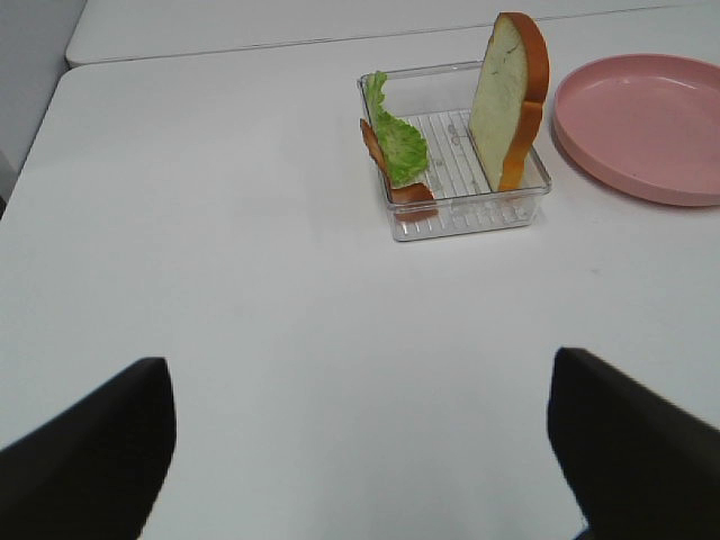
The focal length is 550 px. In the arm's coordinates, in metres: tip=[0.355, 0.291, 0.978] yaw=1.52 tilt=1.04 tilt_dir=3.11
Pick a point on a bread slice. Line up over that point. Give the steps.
Bread slice: at (506, 115)
Where the gripper would land: below the image
Offset right in the image ≈ 0.122 m
Offset up in the image ≈ 0.320 m
Image right, in the arm's axes = (cos(yaw), sin(yaw)) = (cos(1.52), sin(1.52)) = (0.051, 0.999)
Image up, in the arm's axes = (-sin(yaw), cos(yaw)) = (-0.999, 0.051)
Move = offset right × image right + offset up × image up = 0.122 × (0.051, 0.999) + 0.320 × (-0.999, 0.051) = (-0.313, 0.138) m
Target = tip + move = (0.355, 0.291) + (-0.313, 0.138) = (0.042, 0.429) m
Distance to move = √((-0.313)² + 0.138²) = 0.342 m
Already lined up (within 0.02 m)? 0.342 ≥ 0.02, so no
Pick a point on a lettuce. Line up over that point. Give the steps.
Lettuce: at (403, 145)
Where the gripper would land: below the image
Offset right in the image ≈ 0.042 m
Offset up in the image ≈ 0.359 m
Image right, in the arm's axes = (cos(yaw), sin(yaw)) = (cos(1.52), sin(1.52)) = (0.051, 0.999)
Image up, in the arm's axes = (-sin(yaw), cos(yaw)) = (-0.999, 0.051)
Move = offset right × image right + offset up × image up = 0.042 × (0.051, 0.999) + 0.359 × (-0.999, 0.051) = (-0.356, 0.060) m
Target = tip + move = (0.355, 0.291) + (-0.356, 0.060) = (-0.001, 0.351) m
Distance to move = √((-0.356)² + 0.060²) = 0.361 m
Already lined up (within 0.02 m)? 0.361 ≥ 0.02, so no
